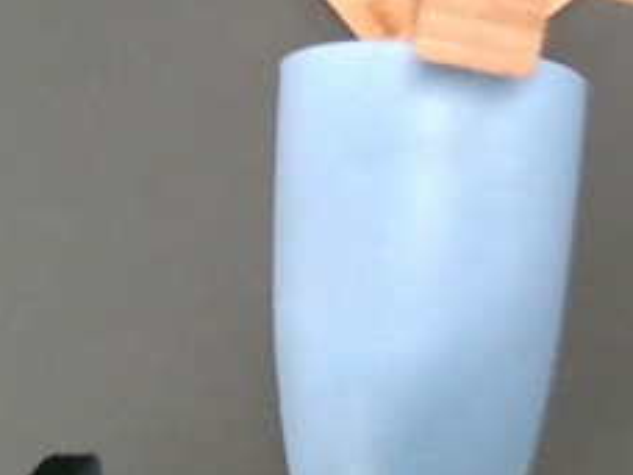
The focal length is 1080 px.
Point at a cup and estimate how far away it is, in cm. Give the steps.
Location: (426, 179)
Edge pixels: (276, 275), (564, 301)
Apparent span = √((564 - 276)² + (301 - 275)²) = 289 px
True span ≈ 6.9 cm
Depth = focal length × true span / apparent span = 1080 × 6.9 / 289 = 25.8 cm
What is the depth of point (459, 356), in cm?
24.0
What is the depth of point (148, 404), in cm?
60.3
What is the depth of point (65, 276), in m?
0.581
